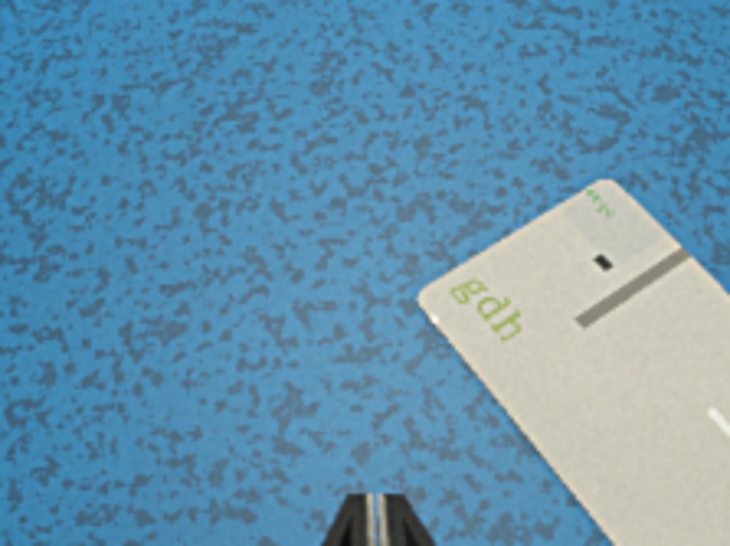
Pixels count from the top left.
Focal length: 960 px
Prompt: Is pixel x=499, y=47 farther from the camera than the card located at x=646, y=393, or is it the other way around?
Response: pixel x=499, y=47

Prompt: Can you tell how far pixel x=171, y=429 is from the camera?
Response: 7.5 in

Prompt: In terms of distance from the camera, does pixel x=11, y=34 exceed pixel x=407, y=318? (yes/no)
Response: yes

